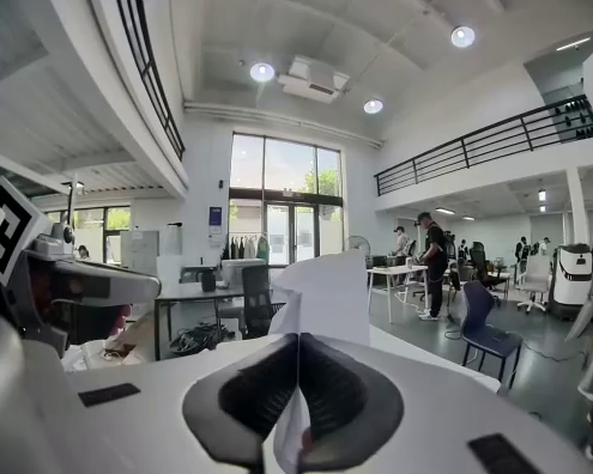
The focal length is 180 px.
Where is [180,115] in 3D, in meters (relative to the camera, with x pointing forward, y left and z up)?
(3.749, 2.987, 3.141)

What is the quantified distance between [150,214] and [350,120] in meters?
6.83

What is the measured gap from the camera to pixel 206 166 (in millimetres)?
4391

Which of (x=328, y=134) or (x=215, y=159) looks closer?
(x=215, y=159)

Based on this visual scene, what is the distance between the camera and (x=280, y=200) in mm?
5300

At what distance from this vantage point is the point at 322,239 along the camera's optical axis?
18.932 ft

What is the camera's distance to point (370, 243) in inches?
232.35

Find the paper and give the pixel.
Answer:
[326, 295]

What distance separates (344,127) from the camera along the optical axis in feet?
18.28

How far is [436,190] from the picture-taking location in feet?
13.22

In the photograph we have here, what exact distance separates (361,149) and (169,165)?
19.993 feet

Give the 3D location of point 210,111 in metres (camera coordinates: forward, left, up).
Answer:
(4.214, 2.380, 3.461)

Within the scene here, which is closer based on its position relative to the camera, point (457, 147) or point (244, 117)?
point (457, 147)

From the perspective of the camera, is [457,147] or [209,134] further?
[209,134]

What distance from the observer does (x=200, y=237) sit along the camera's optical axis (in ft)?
13.88

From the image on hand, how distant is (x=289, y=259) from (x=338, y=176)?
337.1 centimetres

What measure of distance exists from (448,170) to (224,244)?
6123 millimetres

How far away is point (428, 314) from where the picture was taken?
2510mm
